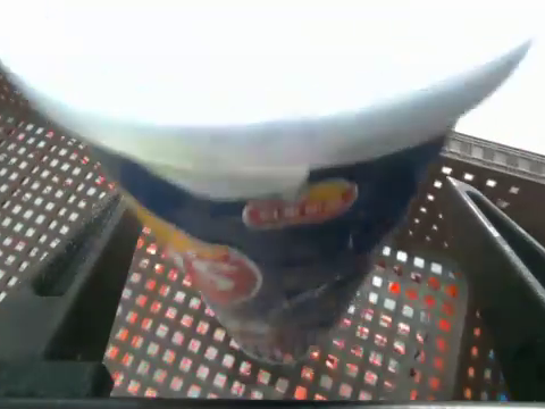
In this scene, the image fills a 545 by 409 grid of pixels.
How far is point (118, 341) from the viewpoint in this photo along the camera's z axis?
0.715 ft

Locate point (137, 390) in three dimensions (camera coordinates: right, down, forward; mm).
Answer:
(-76, 105, 205)

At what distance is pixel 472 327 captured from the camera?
216 mm

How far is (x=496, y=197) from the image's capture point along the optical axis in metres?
0.19

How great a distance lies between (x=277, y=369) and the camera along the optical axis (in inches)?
8.17

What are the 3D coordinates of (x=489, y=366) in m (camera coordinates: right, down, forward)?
(0.117, 0.087, 0.200)

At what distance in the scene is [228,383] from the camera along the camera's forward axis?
20.5cm

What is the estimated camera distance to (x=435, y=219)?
0.21 meters

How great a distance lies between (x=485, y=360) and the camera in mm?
203

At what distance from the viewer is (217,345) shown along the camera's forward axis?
8.47 inches

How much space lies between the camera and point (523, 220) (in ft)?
0.62
